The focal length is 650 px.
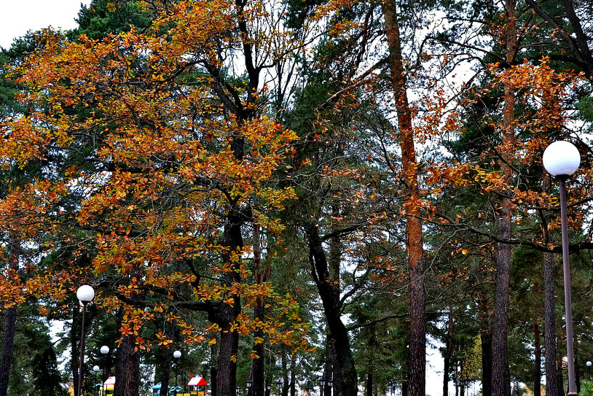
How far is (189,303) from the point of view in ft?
42.3

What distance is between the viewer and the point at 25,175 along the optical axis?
67.5 ft

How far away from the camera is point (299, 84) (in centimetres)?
1434

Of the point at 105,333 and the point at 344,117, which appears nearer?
the point at 344,117

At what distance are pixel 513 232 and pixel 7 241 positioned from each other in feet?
40.8

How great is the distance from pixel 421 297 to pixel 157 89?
7.23 m

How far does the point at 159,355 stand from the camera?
1398 inches

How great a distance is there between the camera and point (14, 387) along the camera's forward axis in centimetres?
3757

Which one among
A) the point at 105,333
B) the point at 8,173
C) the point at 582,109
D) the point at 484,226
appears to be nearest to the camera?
the point at 582,109

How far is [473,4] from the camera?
15404 millimetres

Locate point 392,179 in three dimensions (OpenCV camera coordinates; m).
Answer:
(2.18, -0.43, 14.57)

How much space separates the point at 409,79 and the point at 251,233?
40.4 ft

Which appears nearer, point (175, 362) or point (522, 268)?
point (522, 268)

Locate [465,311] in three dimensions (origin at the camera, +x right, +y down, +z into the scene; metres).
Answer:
(7.33, 4.91, 27.64)

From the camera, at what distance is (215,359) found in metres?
36.4

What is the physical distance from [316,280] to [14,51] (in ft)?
44.0

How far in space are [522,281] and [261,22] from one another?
15942 mm

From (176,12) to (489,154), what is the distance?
274 inches

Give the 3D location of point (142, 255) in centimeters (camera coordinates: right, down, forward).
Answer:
(-264, 98, 1138)

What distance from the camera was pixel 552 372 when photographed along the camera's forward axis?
19.5 metres

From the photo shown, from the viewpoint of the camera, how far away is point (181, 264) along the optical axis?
1980cm

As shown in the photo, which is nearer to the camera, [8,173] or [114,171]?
[114,171]

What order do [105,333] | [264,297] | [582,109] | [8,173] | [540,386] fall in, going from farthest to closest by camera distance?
[105,333] → [540,386] → [8,173] → [264,297] → [582,109]
